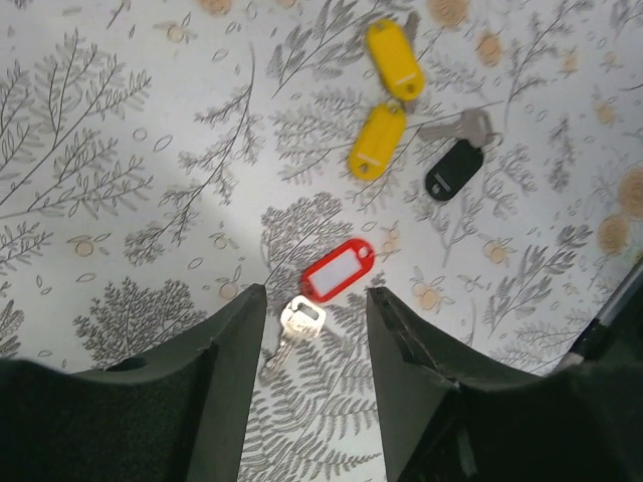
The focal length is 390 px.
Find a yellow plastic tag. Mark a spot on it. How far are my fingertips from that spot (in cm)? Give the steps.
Where the fingertips would meet: at (314, 295), depth: about 14.9 cm
Yellow plastic tag: at (374, 150), depth: about 22.4 cm
Forward = object depth - fingertip depth = 22.4 - 14.9 = 7.5 cm
Right of the fingertips: about 3.2 cm
Down from the fingertips: about -7.4 cm
Total distance = sqrt(forward^2 + right^2 + down^2) = sqrt(7.5^2 + 3.2^2 + (-7.4)^2) = 11.0 cm
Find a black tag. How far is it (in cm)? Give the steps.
Position in the image: (458, 166)
Opposite edges: (441, 158), (466, 182)
Size in pixels = sqrt((466 - 441)^2 + (182 - 158)^2) = 35 px
True size: about 2.2 cm
Depth = focal length * true size / size in pixels = 390 * 2.2 / 35 = 24.5 cm
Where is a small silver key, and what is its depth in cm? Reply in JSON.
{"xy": [474, 128], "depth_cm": 25.0}
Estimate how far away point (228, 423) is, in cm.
9.3
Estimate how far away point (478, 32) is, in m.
0.251
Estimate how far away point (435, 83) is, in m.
0.242
